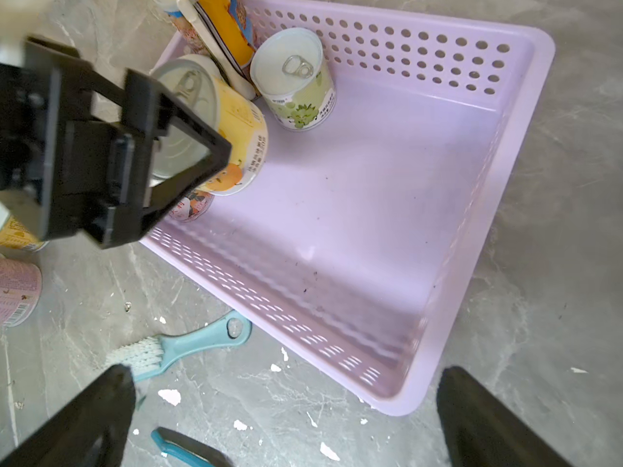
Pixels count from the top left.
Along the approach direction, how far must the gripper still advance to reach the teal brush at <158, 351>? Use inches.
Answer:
I'd say 6.4 in.
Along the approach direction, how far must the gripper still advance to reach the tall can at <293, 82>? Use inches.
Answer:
I'd say 10.3 in.
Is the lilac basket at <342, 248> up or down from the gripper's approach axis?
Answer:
Move down.
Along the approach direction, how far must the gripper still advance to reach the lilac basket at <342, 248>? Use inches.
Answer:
I'd say 7.5 in.
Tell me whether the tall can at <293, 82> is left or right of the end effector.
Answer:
It's right for the tall can at <293, 82>.
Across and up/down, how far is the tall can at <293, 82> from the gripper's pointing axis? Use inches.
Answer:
Go 0.5 in right and 1.5 in up.
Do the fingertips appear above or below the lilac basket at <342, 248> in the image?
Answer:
The fingertips appear below the lilac basket at <342, 248> in the image.
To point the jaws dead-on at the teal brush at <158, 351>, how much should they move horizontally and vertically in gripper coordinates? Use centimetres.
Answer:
You'd move 12.0 cm left and 18.5 cm down.
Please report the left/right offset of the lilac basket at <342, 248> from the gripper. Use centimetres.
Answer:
Close to 5.8 cm right.
